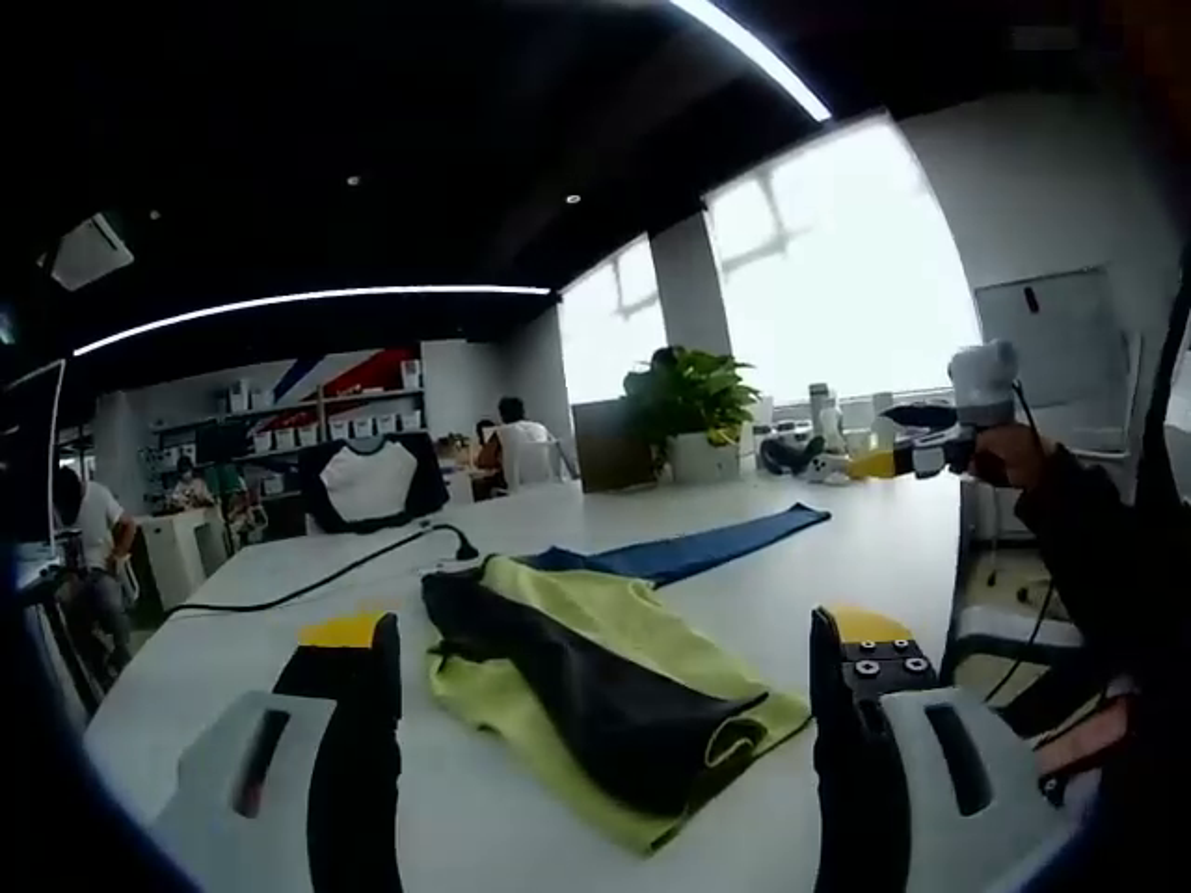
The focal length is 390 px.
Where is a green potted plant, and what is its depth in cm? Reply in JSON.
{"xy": [695, 406], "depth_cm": 95.6}
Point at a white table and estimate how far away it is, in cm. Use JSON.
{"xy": [838, 559], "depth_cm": 35.4}
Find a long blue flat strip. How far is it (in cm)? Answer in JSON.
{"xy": [698, 549], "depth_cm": 46.9}
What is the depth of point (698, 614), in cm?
31.2
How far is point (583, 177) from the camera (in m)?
2.473
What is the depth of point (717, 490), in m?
0.858
